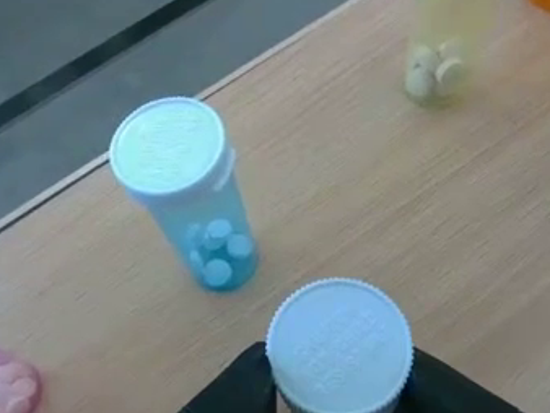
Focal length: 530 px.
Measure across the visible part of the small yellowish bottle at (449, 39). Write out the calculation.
Real size ≈ 2.3 cm
Edges: (412, 35), (481, 44)
Size in pixels = sqrt((481 - 412)^2 + (44 - 35)^2) = 70 px
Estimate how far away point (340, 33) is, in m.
0.198
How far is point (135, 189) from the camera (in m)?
0.109
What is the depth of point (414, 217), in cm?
16.8
